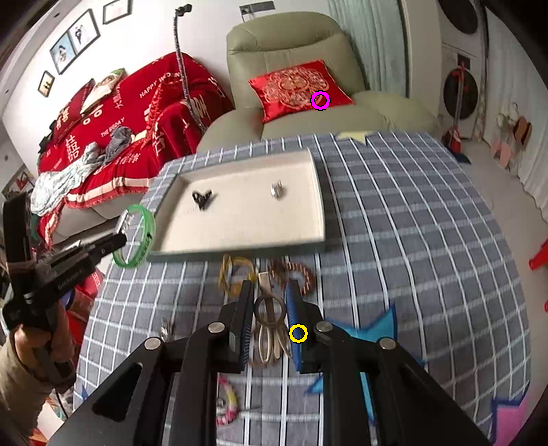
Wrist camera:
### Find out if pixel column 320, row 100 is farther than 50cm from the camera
Yes

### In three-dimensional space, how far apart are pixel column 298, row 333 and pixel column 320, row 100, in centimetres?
93.9cm

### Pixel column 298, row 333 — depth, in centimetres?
7.3cm

